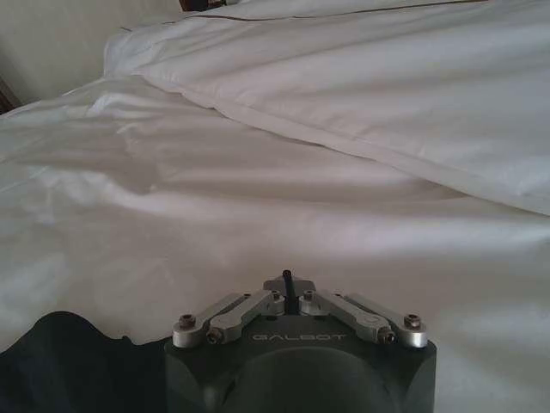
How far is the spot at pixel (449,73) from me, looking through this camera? 10.3 in
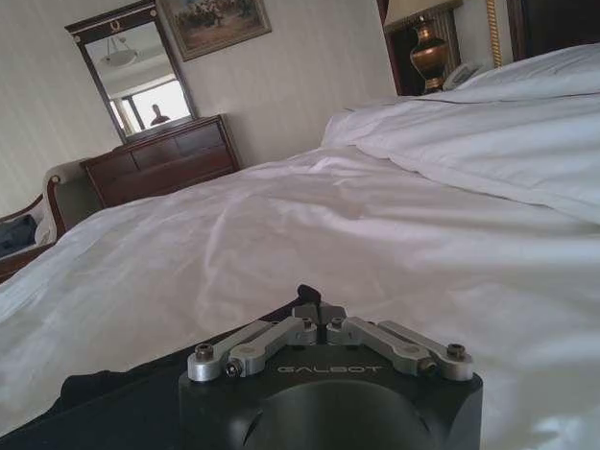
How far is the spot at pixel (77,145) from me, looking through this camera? 129.7 in
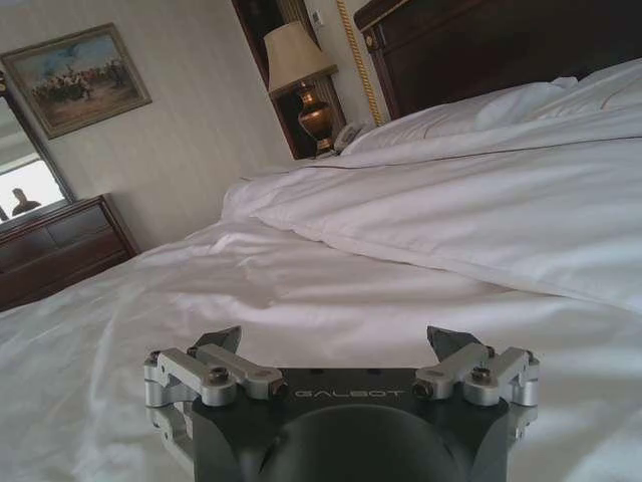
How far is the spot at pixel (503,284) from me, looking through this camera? 14.9 in
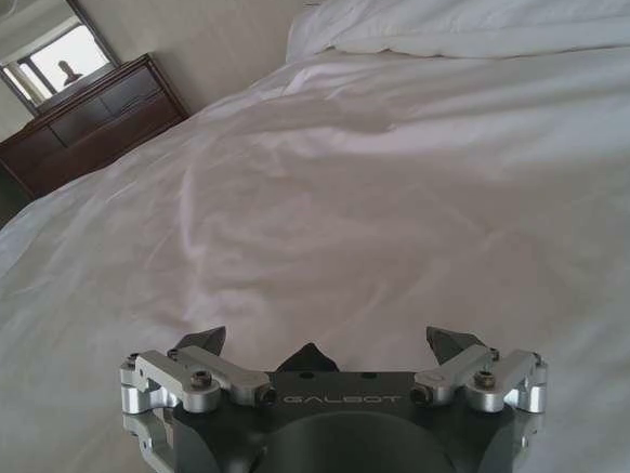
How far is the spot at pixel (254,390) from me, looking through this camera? 4.9 in
